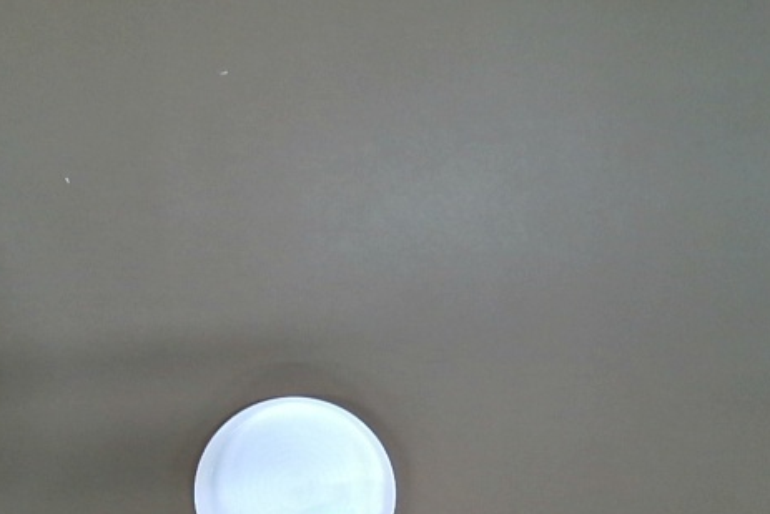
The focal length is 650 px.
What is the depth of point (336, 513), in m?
0.60
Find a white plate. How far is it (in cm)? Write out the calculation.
Pixel: (295, 466)
Endpoints: (195, 493), (394, 493)
Apparent size = 394 - 195 = 199 px
Physical size ~ 18.2 cm
Distance from the camera = focal length * physical size / apparent size = 650 * 18.2 / 199 = 59.4 cm
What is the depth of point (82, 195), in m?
0.56
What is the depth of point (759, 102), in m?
0.56
